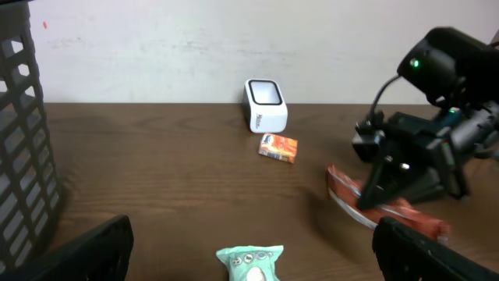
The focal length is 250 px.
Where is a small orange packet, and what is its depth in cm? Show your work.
Pixel: (277, 147)
Edges: (260, 143), (296, 152)
Span in pixels = √((296 - 260)² + (152 - 143)²) = 37 px
Physical span ≈ 7.6 cm
Distance from the camera = focal length × physical span / span in pixels = 250 × 7.6 / 37 = 51.4 cm
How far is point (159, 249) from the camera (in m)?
0.331
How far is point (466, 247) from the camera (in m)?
0.406
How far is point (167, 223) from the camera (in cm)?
36.4
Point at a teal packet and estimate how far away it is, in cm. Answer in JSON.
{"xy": [248, 261], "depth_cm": 30.7}
